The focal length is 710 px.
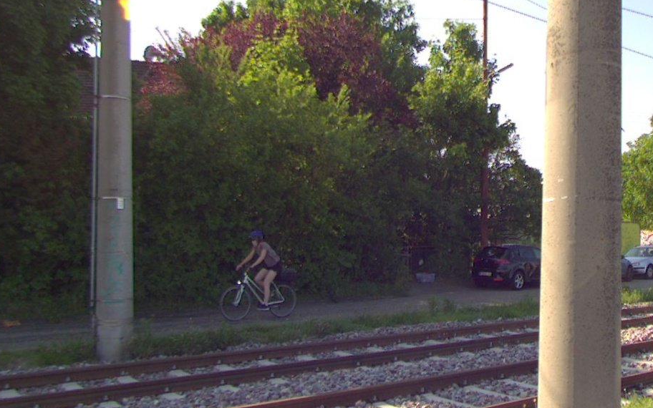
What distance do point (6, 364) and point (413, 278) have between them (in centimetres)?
1603

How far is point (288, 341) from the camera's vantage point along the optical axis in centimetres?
1166

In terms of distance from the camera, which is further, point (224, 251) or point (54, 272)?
point (224, 251)

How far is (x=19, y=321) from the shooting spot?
1549cm

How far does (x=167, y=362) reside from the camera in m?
9.70

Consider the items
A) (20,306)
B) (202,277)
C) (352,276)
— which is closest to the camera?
(20,306)

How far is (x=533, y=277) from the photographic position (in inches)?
901

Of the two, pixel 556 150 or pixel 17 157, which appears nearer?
pixel 556 150

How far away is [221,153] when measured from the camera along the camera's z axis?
16.6 metres

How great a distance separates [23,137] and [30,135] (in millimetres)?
137

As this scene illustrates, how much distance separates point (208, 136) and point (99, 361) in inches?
277

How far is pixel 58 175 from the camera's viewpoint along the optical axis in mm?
16295

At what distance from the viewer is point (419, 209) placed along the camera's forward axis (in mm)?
23254

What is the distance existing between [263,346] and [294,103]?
27.9 feet

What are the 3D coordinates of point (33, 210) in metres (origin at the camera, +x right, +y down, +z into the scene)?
(-6.29, 0.16, 16.63)

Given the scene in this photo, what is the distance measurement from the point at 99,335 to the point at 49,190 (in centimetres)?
780

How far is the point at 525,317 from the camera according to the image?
14.6 meters

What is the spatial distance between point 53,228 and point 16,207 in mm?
1325

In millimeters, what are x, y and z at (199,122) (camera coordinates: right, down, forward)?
(-2982, -1862, 17829)

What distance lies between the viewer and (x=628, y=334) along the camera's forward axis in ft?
37.9

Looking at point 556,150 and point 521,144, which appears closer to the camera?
point 556,150

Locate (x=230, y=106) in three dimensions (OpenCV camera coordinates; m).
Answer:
(-2.33, -2.35, 18.56)

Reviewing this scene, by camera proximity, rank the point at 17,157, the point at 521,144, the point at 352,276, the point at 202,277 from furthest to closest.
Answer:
1. the point at 521,144
2. the point at 352,276
3. the point at 202,277
4. the point at 17,157
